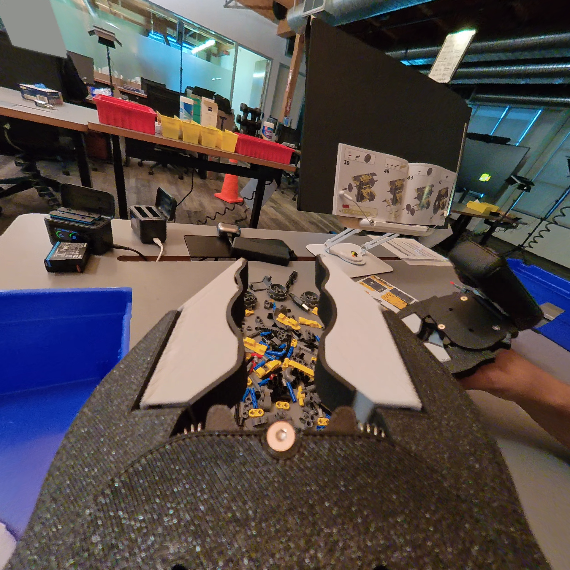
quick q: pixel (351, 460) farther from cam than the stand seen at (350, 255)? no
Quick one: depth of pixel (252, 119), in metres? ~1.893m
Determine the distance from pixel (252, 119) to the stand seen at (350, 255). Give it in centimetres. ~179.2cm
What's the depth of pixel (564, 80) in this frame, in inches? ~147.7in
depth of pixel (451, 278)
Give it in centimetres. ~75.1cm
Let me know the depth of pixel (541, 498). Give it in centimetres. ~25.5cm
